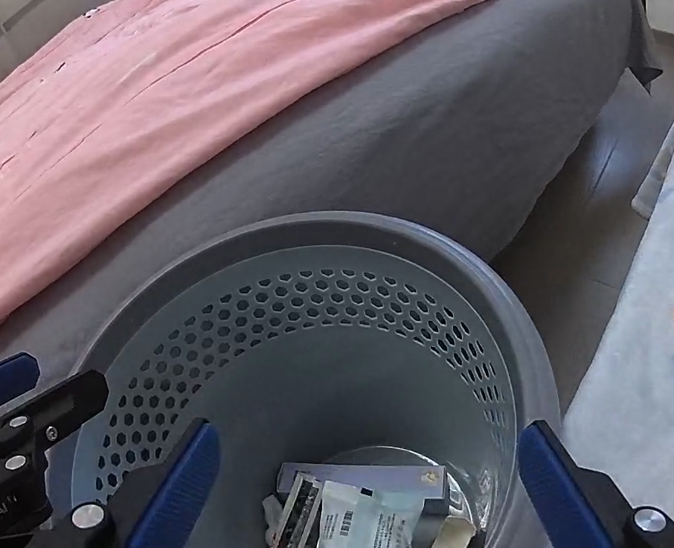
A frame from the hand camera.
the point at (561, 362) vs the point at (98, 97) depth delta: 254 mm
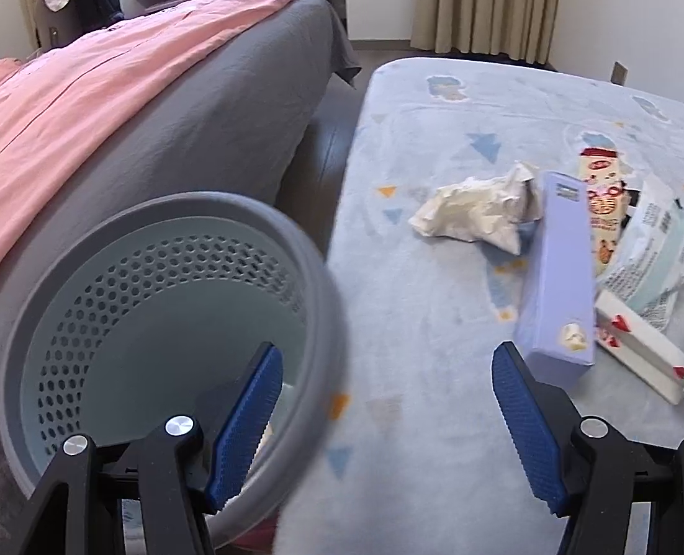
the point at (260, 48) vs the point at (675, 304) depth delta: 404 mm
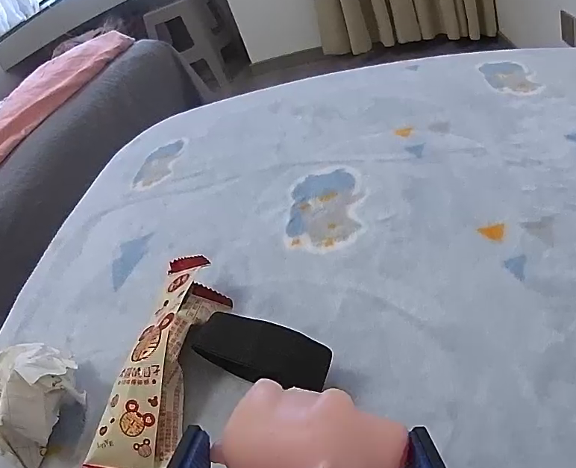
the point at (244, 201) vs the point at (69, 440) depth delta: 119 mm
